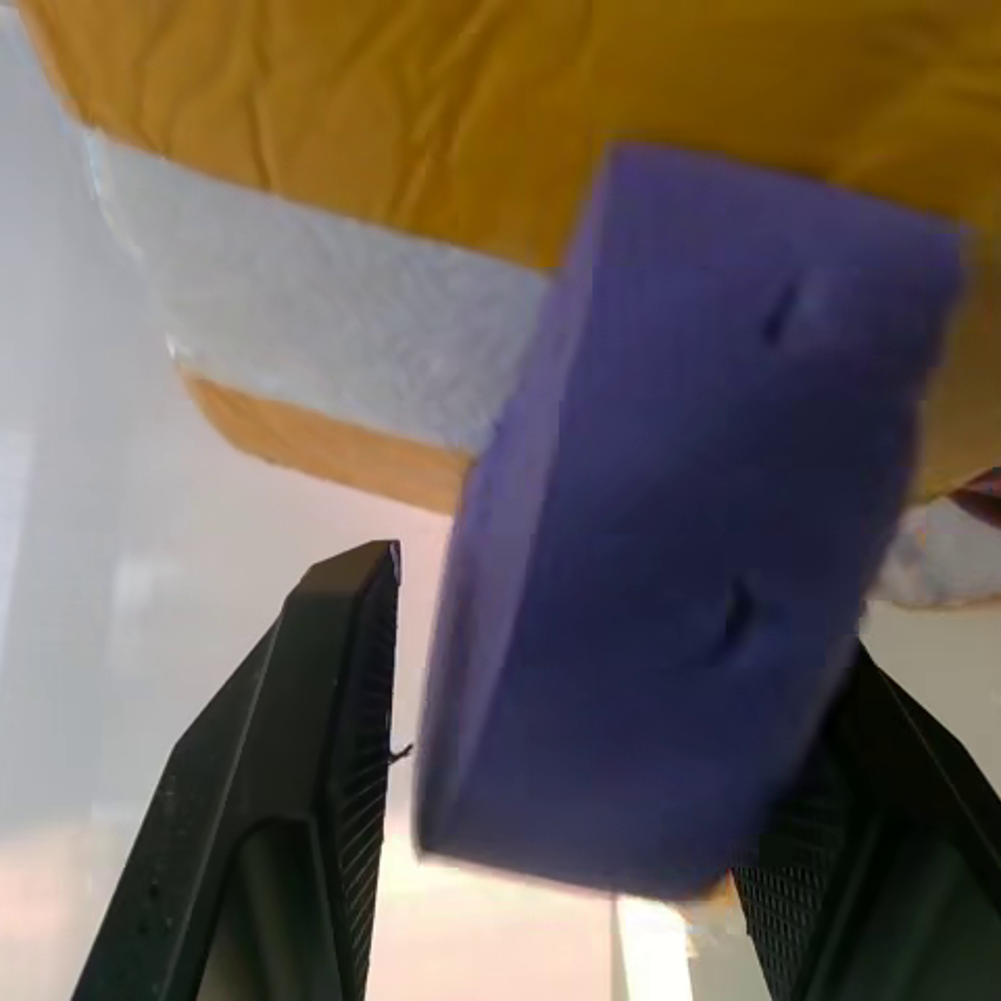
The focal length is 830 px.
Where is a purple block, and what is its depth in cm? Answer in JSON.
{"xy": [682, 499], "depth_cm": 5.9}
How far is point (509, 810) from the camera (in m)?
0.070
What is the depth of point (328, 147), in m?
0.067
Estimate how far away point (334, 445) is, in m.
0.105
